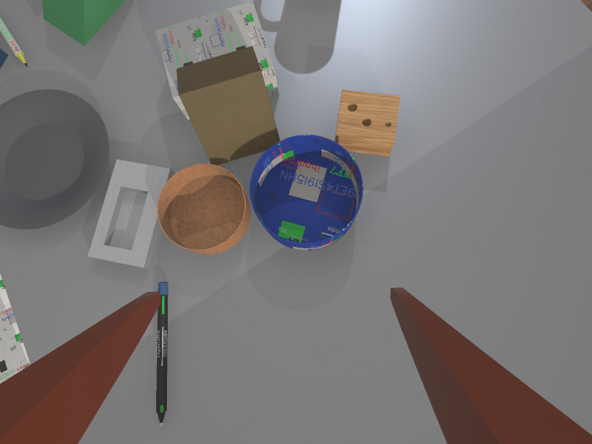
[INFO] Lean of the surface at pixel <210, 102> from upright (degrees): 27
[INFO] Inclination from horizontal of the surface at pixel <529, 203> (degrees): 0
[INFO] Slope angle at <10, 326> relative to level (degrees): 0
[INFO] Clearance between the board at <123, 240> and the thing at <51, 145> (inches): 0.3
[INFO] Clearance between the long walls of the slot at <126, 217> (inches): 1.2
